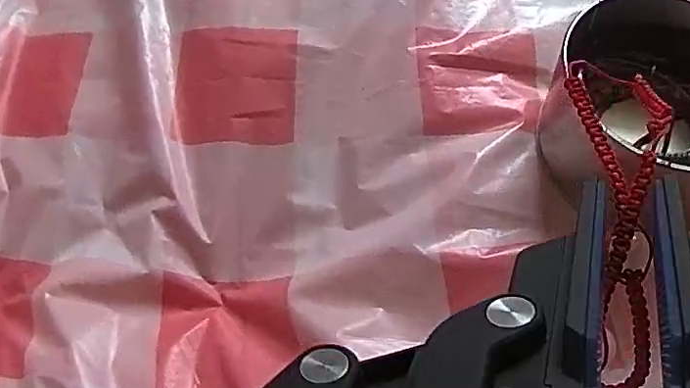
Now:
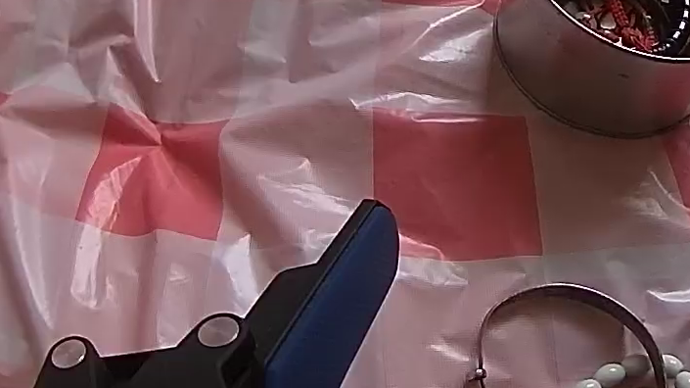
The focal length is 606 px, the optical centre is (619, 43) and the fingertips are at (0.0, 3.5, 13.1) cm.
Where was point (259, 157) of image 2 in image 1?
[332, 311]
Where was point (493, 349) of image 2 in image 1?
out of view
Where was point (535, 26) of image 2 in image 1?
[583, 146]
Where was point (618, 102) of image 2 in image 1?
[672, 211]
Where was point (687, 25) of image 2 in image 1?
out of view
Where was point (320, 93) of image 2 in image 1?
[382, 240]
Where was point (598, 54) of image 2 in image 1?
[653, 172]
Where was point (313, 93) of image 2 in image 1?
[375, 240]
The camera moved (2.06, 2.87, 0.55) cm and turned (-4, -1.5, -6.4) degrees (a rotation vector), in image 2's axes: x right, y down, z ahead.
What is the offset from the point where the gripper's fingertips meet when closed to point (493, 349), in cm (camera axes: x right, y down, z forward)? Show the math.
Same point in image 1: out of view, so can't triangulate
Estimated depth ≈ 16.5 cm
Right of the camera ≈ -3.9 cm
Down from the camera ≈ 9.3 cm
Offset = (right, down, depth) - fingertips = (-3.9, 9.3, 16.5) - (0.0, 3.5, 13.1) = (-3.9, 5.8, 3.4) cm
Would closing now pinch that exact spot? no
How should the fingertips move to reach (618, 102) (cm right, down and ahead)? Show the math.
Same point in image 1: (672, 211)
Lens distortion: too large to triangulate
Estimated depth ≈ 22.1 cm
Right of the camera = (x - centre x) × depth / focal length = (618 - 619) × 22.1 / 606 = 0.0 cm
Down from the camera = (y - centre y) × depth / focal length = (102 - 43) × 22.1 / 606 = 2.2 cm
Offset = (right, down, depth) - fingertips = (0.0, 2.2, 22.1) - (0.0, 3.5, 13.1) = (0.0, -1.3, 9.0) cm
Would closing now pinch that exact spot? no
